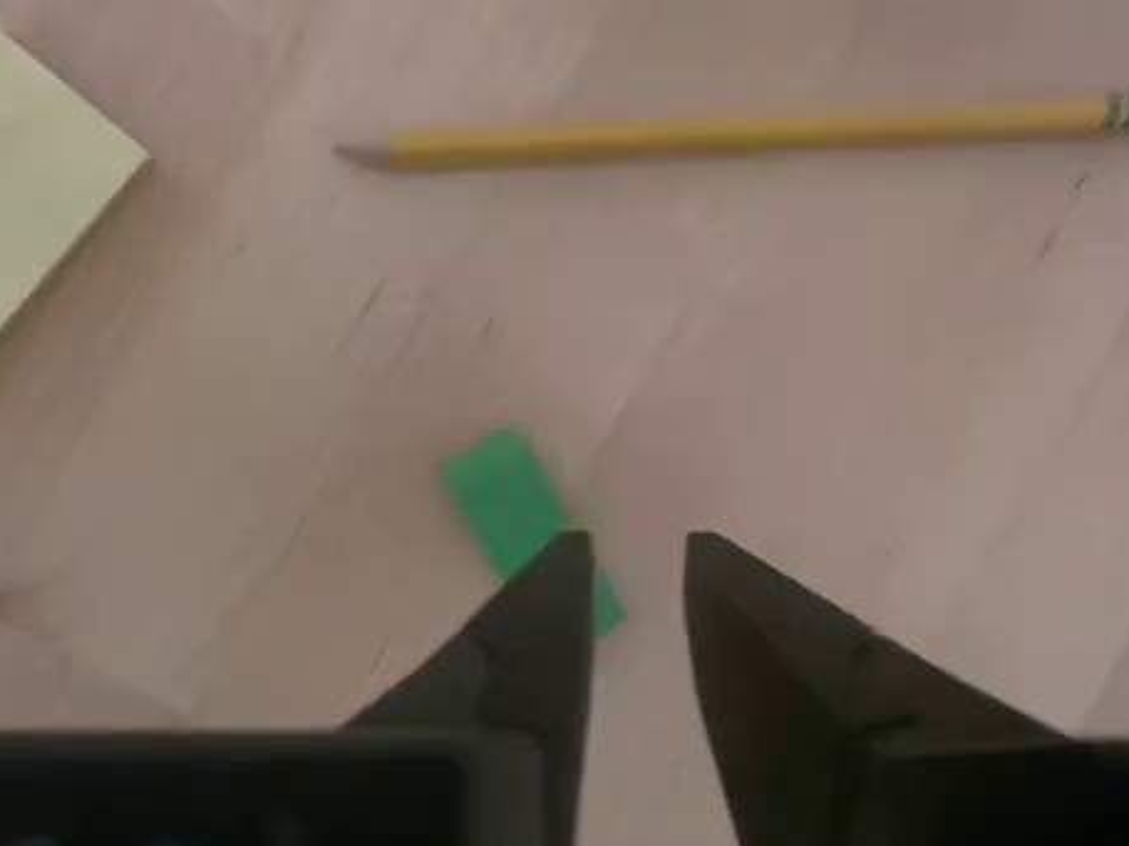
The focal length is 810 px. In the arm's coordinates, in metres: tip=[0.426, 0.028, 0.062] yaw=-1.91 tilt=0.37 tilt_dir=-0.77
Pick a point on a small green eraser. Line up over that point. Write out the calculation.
Small green eraser: at (512, 507)
Going straight down, the gripper lands at: (547, 519)
Error right in the picture ≈ -0.007 m
Error up in the picture ≈ 0.003 m
Picture right, in the arm's axes = (cos(yaw), sin(yaw)) = (cos(-1.91), sin(-1.91)) = (-0.333, -0.943)
Picture up, in the arm's axes = (-sin(yaw), cos(yaw)) = (0.943, -0.333)
Move = error right × picture right + error up × picture up = -0.007 × (-0.333, -0.943) + 0.003 × (0.943, -0.333) = (0.005, 0.006) m
Goal = tip + move = (0.426, 0.028) + (0.005, 0.006) = (0.431, 0.034) m
Length of the move = √(0.005² + 0.006²) = 0.008 m
Lined up to begin with (within 0.02 m)? 0.008 < 0.02, so yes
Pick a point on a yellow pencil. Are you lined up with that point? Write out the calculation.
Yellow pencil: at (745, 130)
Going straight down, the gripper lands at: (547, 519)
Error right in the picture ≈ 0.042 m
Error up in the picture ≈ 0.083 m
Picture right, in the arm's axes = (cos(yaw), sin(yaw)) = (cos(-1.91), sin(-1.91)) = (-0.333, -0.943)
Picture up, in the arm's axes = (-sin(yaw), cos(yaw)) = (0.943, -0.333)
Move = error right × picture right + error up × picture up = 0.042 × (-0.333, -0.943) + 0.083 × (0.943, -0.333) = (0.064, -0.067) m
Goal = tip + move = (0.426, 0.028) + (0.064, -0.067) = (0.490, -0.039) m
Length of the move = √(0.064² + (-0.067)²) = 0.093 m
Lined up (within 0.02 m)? 0.093 ≥ 0.02, so no
